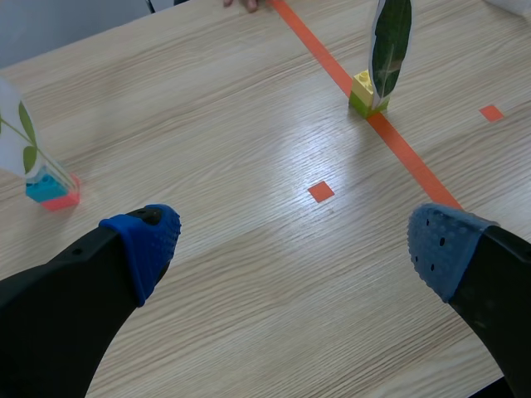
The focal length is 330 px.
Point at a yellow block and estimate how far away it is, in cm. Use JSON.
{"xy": [362, 87], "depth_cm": 34.9}
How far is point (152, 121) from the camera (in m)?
0.40
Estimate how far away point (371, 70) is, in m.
0.32
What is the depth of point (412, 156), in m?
0.34
